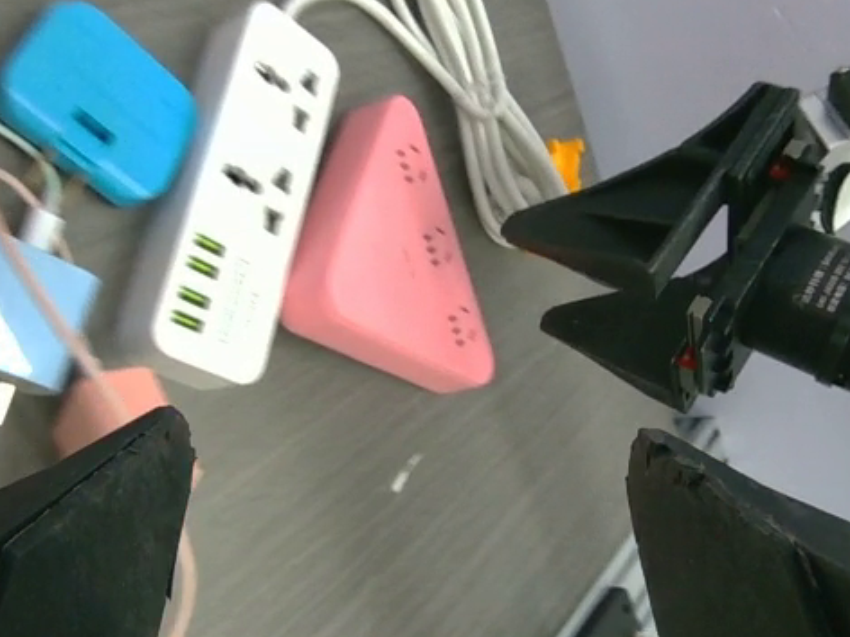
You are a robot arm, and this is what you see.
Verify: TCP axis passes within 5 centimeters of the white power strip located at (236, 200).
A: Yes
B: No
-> B
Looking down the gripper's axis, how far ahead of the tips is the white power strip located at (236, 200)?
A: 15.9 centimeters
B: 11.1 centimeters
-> A
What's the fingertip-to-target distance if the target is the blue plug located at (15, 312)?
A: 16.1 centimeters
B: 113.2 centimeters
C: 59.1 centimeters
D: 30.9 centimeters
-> A
